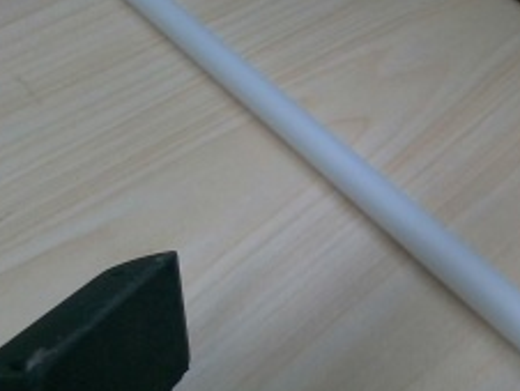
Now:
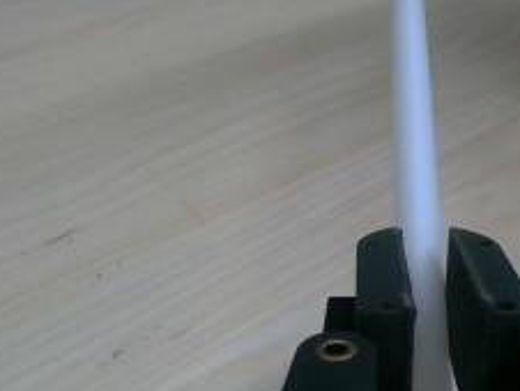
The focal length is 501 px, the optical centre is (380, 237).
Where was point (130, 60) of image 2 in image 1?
out of view
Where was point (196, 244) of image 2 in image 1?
[28, 124]
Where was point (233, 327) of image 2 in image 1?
[57, 213]
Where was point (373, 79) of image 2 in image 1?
out of view
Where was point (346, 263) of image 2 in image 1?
[200, 136]
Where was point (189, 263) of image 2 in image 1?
[17, 145]
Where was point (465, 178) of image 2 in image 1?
[361, 32]
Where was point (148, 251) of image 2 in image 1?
out of view
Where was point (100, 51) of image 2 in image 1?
out of view
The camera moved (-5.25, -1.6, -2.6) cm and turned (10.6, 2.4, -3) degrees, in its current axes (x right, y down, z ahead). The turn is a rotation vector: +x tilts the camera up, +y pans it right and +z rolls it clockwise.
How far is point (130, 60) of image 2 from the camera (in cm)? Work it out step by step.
Same point in image 1: out of view, so can't triangulate
Depth by eye ≈ 27.3 cm
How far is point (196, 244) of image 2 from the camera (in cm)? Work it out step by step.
Same point in image 1: (28, 124)
Lens distortion: small
Without the rotation = (28, 124) rotated by (-10.6, -2.4, 3) degrees = (10, 198)
Shift in x = 10 - 196 = -186 px
Pixels from centre = 10 - 380 = -370 px
Depth = (focal length · move right - pixels from centre · move ahead) / shift = (501 · (-5.25) - (-370) · (-2.6)) / (-186) = (-2630.25 - 962) / (-186) = -3592.25 / (-186) = 19.3 cm
